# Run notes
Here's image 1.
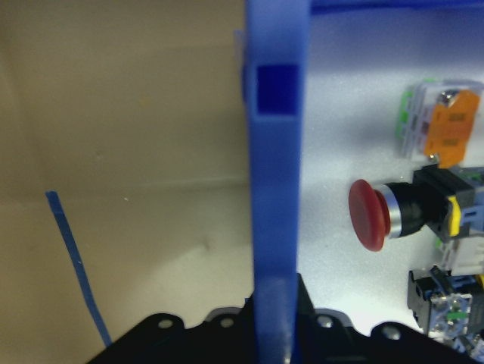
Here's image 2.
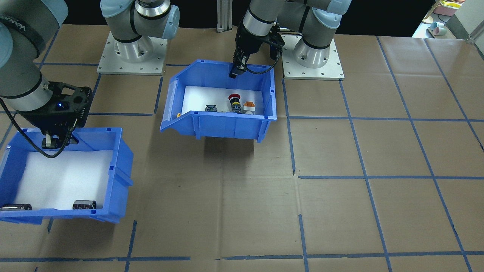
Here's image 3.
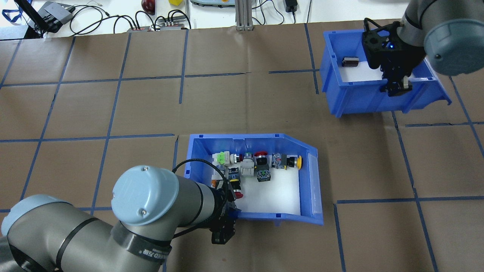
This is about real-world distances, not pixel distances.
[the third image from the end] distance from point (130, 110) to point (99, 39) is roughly 51 millimetres
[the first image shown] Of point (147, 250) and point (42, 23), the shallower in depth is point (42, 23).
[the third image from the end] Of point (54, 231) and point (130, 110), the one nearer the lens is point (130, 110).
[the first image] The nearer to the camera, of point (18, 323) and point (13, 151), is point (13, 151).
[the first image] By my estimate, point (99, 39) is 238 millimetres from the camera.
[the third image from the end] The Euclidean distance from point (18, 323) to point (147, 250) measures 171 millimetres.
